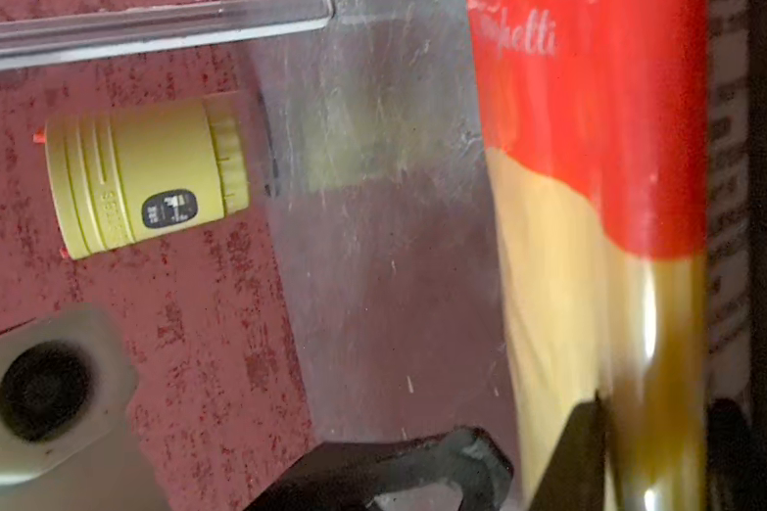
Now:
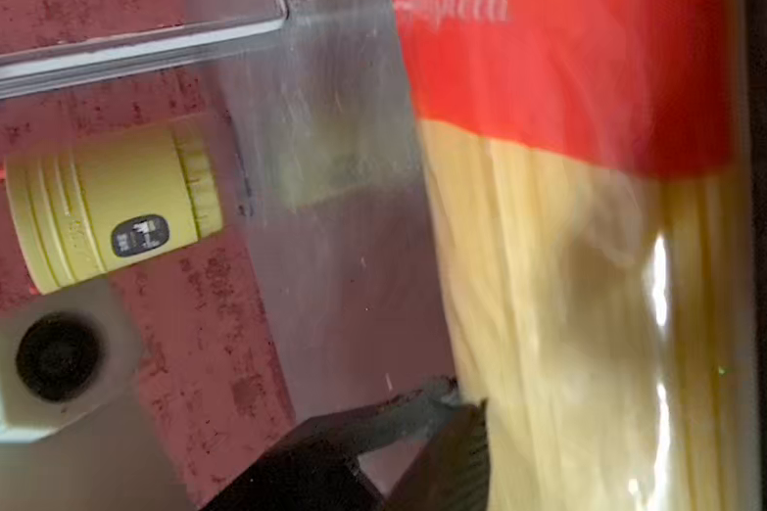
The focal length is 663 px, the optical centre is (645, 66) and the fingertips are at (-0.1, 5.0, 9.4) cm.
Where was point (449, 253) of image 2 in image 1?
[508, 288]
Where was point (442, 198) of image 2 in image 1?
[502, 229]
